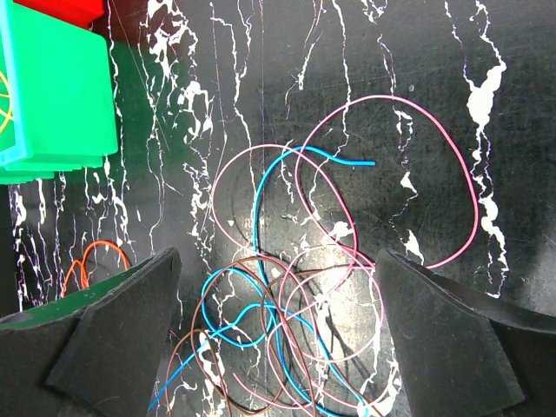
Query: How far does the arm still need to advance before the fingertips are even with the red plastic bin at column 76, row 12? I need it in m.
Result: About 0.230 m, forward only.
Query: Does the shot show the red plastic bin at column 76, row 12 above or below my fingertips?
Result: In the shot, the red plastic bin at column 76, row 12 is above the fingertips.
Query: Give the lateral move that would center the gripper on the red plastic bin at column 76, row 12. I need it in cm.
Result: For the red plastic bin at column 76, row 12: 17.0 cm to the left.
